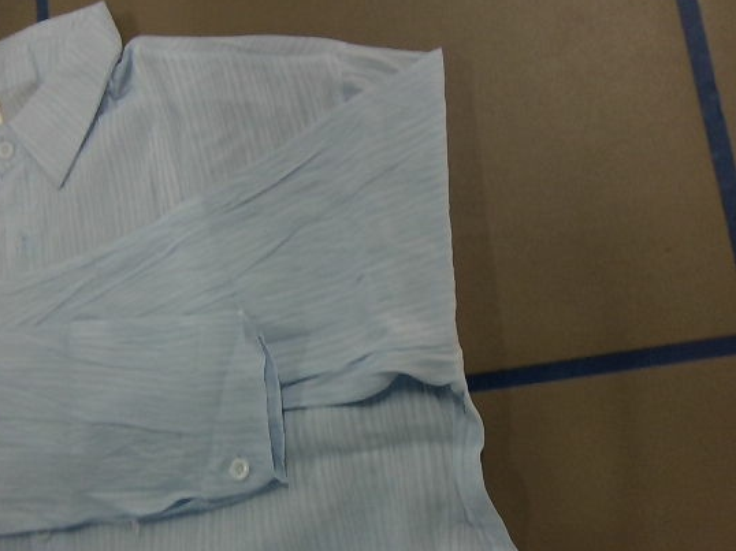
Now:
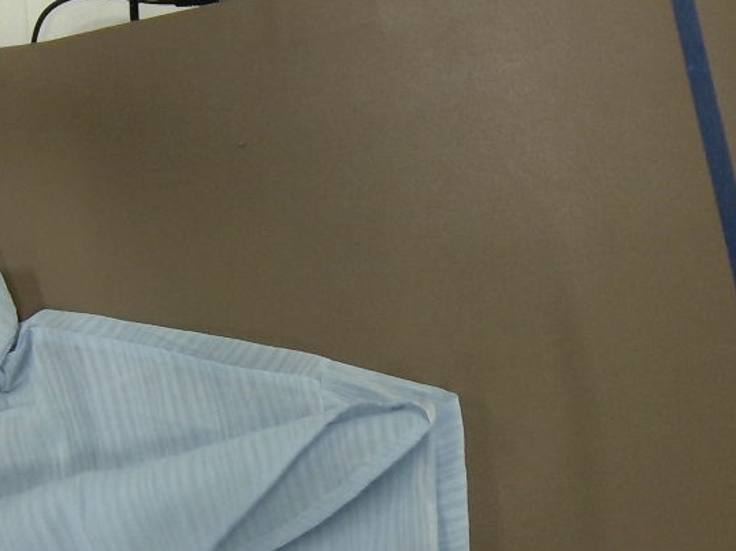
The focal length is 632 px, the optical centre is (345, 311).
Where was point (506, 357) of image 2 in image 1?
[481, 21]
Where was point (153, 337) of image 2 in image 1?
[218, 44]
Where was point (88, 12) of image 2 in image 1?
out of view
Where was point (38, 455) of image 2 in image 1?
[140, 138]
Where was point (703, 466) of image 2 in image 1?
[636, 81]
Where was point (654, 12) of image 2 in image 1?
out of view
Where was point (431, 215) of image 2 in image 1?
out of view
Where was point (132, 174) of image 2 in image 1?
out of view
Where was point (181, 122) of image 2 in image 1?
out of view
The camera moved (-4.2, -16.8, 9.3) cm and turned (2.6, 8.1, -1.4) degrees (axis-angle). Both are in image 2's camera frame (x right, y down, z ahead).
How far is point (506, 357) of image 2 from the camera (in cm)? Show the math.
Match in image 1: (481, 21)
Lens distortion: small
With the camera's turn undone = (481, 21) rotated by (-2.6, -8.1, 1.4) degrees = (394, 63)
Disparity in y = 63 − 357 = -294 px
Pixels from centre = 63 − 311 = -248 px
Depth = (focal length × move down − pixels from centre × move ahead) ÷ disparity = (632 × (-16.8) − (-248) × 9.3) ÷ (-294) = (-10617.6 − (-2306.4)) ÷ (-294) = -8311.2 ÷ (-294) = 28.3 cm
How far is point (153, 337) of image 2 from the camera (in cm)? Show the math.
Match in image 1: (218, 44)
Lens distortion: small
With the camera's turn undone = (218, 44) rotated by (-2.6, -8.1, 1.4) degrees = (131, 64)
Disparity in y = 64 − 337 = -273 px
Pixels from centre = 64 − 311 = -247 px
Depth = (focal length × move down − pixels from centre × move ahead) ÷ disparity = (632 × (-16.8) − (-247) × 9.3) ÷ (-273) = (-10617.6 − (-2297.1)) ÷ (-273) = -8320.5 ÷ (-273) = 30.5 cm
